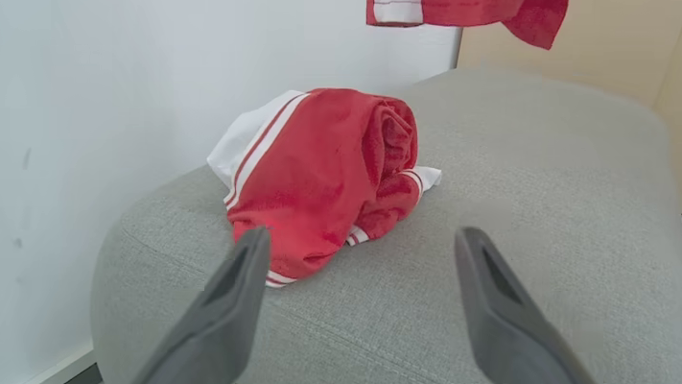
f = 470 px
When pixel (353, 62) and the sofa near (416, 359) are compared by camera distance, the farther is pixel (353, 62).
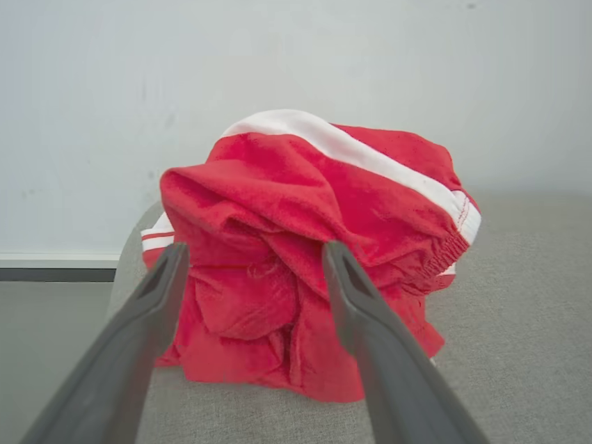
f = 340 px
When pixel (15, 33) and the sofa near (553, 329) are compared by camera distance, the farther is pixel (15, 33).
